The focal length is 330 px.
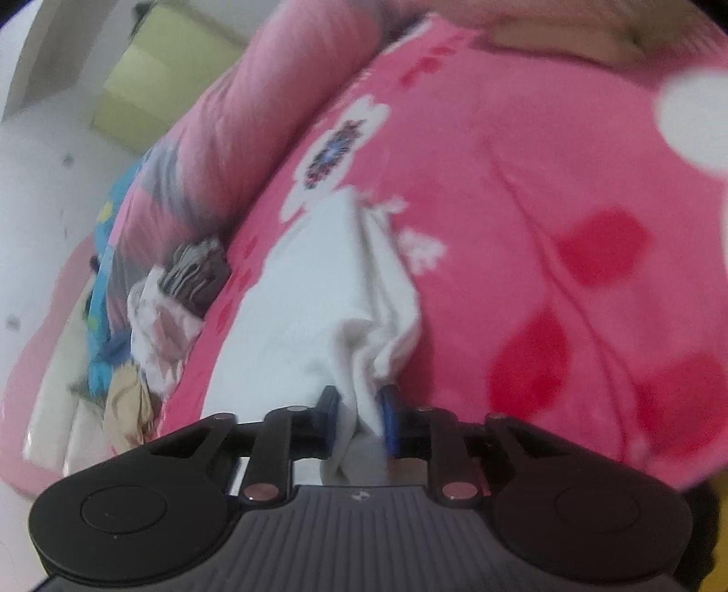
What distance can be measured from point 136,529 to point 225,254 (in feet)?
2.453

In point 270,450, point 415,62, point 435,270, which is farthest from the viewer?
point 415,62

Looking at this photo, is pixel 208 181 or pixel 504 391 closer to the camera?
pixel 504 391

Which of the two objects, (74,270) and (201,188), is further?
(74,270)

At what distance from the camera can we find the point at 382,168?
13.41 inches

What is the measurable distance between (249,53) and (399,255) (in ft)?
2.154

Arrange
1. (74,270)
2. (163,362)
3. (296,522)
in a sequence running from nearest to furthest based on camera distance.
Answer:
1. (296,522)
2. (163,362)
3. (74,270)

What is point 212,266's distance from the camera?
63.6 cm

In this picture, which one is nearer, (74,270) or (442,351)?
(442,351)

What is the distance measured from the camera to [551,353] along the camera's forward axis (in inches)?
5.00

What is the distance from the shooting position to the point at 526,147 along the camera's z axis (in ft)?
0.634

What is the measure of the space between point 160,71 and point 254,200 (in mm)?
1788

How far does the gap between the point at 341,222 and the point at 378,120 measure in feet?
0.901

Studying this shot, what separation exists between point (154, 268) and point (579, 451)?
2.694ft

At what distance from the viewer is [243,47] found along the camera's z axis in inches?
60.87

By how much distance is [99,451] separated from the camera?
0.908 metres

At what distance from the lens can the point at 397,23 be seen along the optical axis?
55.0cm

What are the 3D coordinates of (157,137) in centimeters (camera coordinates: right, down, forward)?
(-139.4, -119.0, 178.3)

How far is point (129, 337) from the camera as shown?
0.721 m

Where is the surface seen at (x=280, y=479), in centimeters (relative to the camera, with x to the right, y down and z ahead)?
(-1.6, 3.3, 6.0)

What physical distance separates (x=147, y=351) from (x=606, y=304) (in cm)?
71.5

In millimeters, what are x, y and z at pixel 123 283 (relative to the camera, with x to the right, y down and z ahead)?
(-588, -70, 687)

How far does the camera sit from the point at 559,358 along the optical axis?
0.123 m
